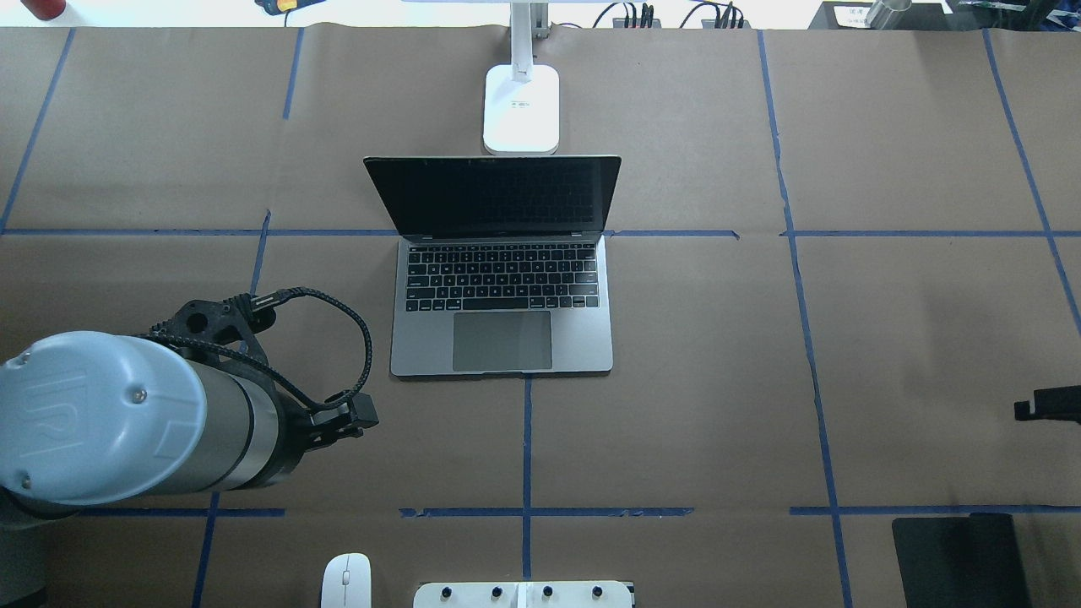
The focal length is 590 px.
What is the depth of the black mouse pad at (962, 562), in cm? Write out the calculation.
Physical span ≈ 14.7 cm
Edge pixels: (900, 567), (1023, 558)
Apparent span = √((1023 - 900)² + (567 - 558)²) = 123 px
Distance = focal length × physical span / apparent span = 590 × 14.7 / 123 = 70.5 cm
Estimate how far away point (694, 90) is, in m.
0.991
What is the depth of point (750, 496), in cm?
76.5
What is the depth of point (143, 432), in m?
0.259
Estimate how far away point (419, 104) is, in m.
0.981
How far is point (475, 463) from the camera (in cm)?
78.1
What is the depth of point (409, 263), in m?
0.868
